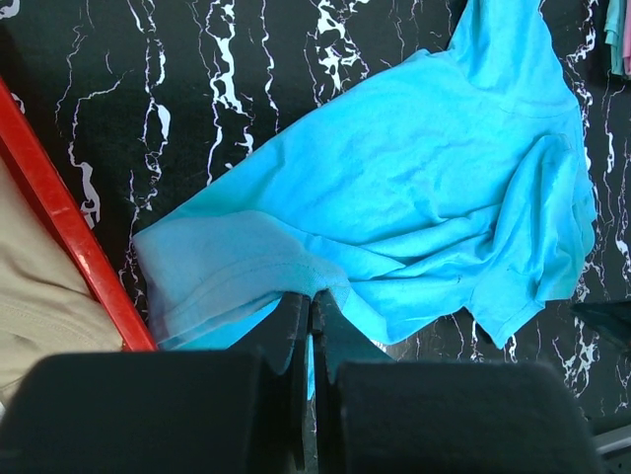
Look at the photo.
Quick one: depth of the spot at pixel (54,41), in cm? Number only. 27.8
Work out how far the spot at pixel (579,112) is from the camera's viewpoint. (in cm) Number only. 45.2
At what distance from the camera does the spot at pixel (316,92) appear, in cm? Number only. 35.1
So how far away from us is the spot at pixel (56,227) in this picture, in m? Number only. 0.219
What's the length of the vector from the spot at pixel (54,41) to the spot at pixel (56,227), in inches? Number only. 6.1
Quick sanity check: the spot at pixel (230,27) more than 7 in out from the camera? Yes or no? Yes.
